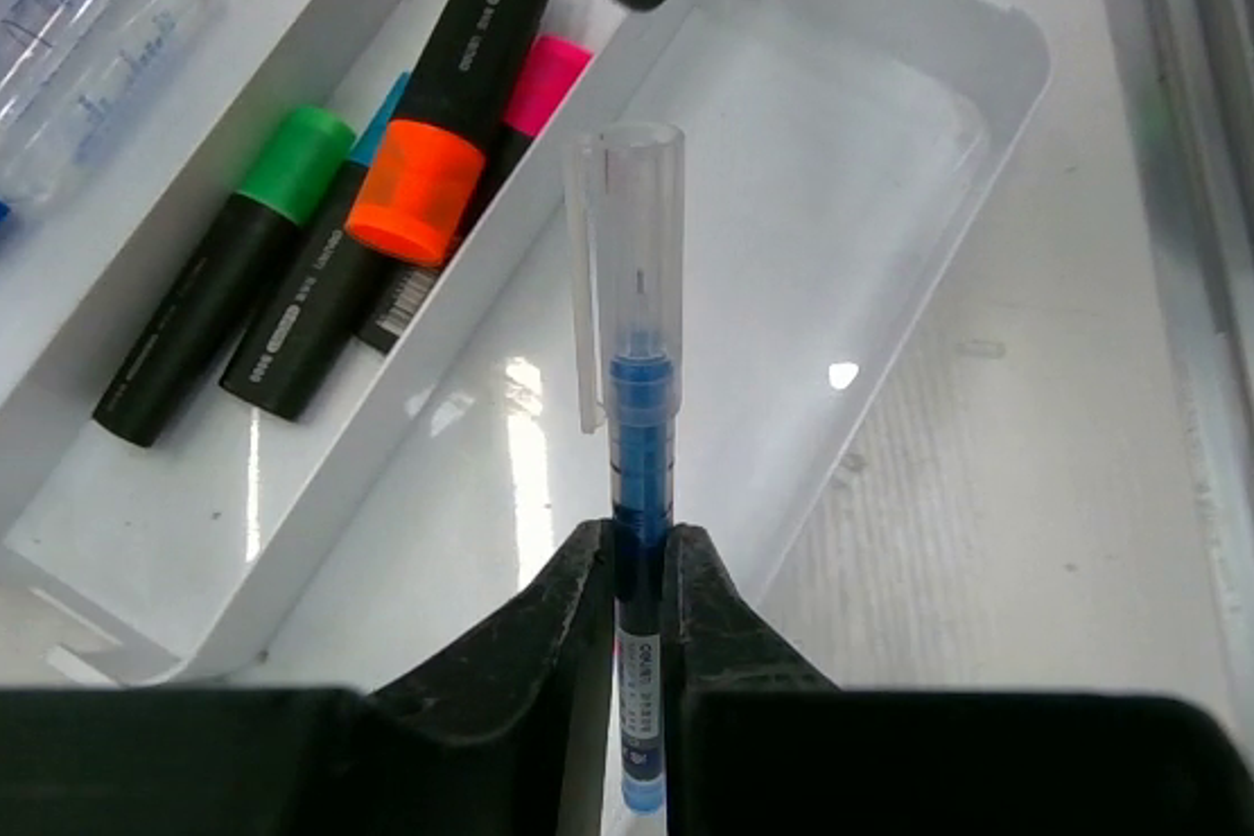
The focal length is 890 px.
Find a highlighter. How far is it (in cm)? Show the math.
Pixel: (410, 206)
Endpoints: (412, 75), (499, 113)
Apparent size = sqrt((499 - 412)**2 + (113 - 75)**2) = 95 px
Actual size ~ 2.5 cm
Depth = focal length * actual size / apparent size = 890 * 2.5 / 95 = 23.4 cm
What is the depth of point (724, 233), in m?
0.265
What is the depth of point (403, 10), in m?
0.275
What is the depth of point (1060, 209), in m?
0.273
